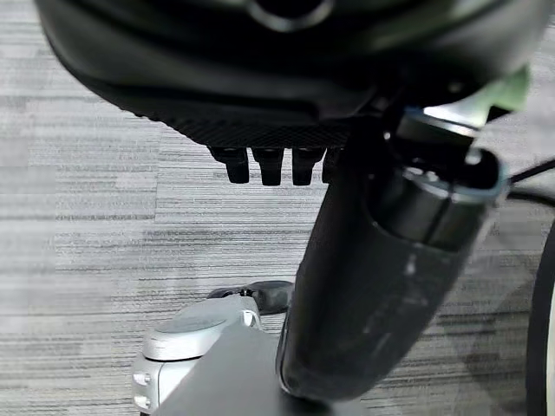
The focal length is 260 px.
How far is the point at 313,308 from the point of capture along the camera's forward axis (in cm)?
7.3

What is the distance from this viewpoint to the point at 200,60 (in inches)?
1.99

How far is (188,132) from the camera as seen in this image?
78mm

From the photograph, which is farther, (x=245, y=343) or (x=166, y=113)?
(x=245, y=343)

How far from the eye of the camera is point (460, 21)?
0.04 meters

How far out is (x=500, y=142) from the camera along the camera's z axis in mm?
699

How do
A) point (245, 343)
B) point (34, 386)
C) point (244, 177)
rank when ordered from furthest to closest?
point (34, 386), point (245, 343), point (244, 177)

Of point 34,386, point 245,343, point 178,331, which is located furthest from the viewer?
point 34,386

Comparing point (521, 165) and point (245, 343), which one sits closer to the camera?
point (245, 343)

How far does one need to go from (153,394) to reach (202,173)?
0.47 m

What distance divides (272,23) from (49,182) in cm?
75.5

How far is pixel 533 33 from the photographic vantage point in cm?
4.6

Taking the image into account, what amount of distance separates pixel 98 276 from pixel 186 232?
197 mm

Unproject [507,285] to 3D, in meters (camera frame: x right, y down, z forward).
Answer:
(0.506, 0.156, 0.617)

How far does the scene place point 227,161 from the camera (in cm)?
12.5

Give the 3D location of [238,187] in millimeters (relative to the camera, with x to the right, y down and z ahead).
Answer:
(-122, -73, 610)

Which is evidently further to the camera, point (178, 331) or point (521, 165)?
point (521, 165)

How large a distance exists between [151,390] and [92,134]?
0.62m

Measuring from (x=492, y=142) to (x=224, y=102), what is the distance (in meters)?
0.86

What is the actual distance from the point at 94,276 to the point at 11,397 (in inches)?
10.86

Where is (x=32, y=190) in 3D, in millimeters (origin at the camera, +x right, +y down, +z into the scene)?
(-570, -63, 572)

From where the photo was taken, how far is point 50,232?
56.0 centimetres

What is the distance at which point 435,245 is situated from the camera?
0.05 meters
